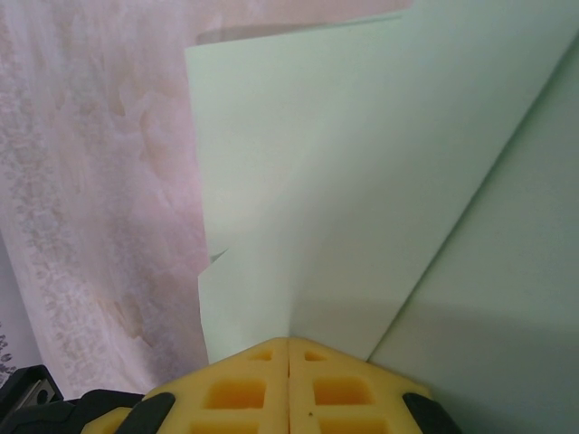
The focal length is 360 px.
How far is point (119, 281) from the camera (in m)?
0.18
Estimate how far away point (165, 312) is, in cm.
14.7
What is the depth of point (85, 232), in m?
0.20
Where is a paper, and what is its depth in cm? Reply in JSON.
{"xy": [411, 136], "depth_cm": 5.7}
